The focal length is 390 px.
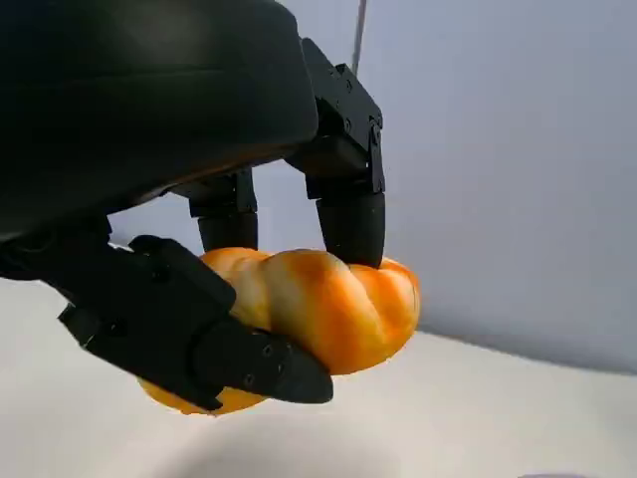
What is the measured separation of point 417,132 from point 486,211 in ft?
0.340

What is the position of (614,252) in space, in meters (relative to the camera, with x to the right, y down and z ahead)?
(0.268, 0.011, 0.357)

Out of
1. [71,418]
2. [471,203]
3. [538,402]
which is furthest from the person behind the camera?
[471,203]

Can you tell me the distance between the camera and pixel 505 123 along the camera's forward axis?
0.363 m

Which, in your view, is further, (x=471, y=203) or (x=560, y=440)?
(x=471, y=203)

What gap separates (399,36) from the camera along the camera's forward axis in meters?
0.375

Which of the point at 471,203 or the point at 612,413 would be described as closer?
the point at 612,413

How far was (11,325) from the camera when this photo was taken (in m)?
0.343

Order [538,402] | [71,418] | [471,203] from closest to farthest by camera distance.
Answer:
[71,418] < [538,402] < [471,203]

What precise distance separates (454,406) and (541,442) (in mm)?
60

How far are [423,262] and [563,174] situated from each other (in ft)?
0.509

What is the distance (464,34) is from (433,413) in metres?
0.329

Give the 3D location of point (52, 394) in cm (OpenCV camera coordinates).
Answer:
(-18.4, 10.5, 26.2)

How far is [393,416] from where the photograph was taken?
28.0 centimetres

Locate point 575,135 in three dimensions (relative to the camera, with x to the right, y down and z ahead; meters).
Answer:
(0.224, -0.094, 0.346)

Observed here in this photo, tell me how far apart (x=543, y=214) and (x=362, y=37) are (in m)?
0.246

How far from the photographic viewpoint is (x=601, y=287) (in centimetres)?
36.7

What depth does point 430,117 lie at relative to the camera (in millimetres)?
385

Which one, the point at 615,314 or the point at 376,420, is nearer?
the point at 376,420

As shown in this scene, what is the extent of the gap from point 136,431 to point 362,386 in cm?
16.4

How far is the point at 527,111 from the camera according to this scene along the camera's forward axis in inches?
13.94

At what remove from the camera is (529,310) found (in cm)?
39.4

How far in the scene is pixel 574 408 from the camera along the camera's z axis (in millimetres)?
306
